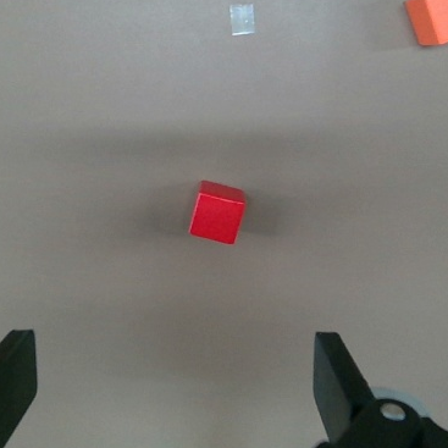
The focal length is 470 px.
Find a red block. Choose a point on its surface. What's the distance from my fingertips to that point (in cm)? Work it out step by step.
Where the fingertips would meet: pixel (176, 342), depth ~ 16.4 cm
Red block: pixel (220, 206), depth ~ 49.1 cm
Forward = object depth - fingertip depth = 49.1 - 16.4 = 32.7 cm
Right of the fingertips ~ 2.5 cm
Down from the fingertips ~ -1.8 cm
Total distance = sqrt(forward**2 + right**2 + down**2) = sqrt(32.7**2 + 2.5**2 + (-1.8)**2) = 32.8 cm
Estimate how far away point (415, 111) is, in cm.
51.3
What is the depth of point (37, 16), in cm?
49.8
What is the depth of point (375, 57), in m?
0.501
